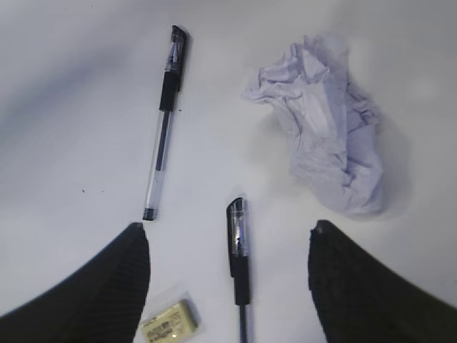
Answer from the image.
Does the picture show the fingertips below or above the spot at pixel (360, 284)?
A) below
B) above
B) above
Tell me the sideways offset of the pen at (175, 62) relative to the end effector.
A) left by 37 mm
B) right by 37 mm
A) left by 37 mm
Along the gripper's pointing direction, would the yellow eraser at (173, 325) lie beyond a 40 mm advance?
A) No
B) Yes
B) Yes
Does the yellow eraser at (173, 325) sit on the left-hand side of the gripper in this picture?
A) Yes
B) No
A) Yes
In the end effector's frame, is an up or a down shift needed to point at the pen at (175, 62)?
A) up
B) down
A) up
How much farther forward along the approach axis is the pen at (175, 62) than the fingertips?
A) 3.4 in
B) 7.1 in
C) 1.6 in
B) 7.1 in
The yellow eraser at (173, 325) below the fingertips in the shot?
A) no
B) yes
B) yes
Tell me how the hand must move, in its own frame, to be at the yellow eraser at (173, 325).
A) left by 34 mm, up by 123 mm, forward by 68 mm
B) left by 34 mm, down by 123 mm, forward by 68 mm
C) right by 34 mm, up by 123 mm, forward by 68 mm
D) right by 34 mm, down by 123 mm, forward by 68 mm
B) left by 34 mm, down by 123 mm, forward by 68 mm
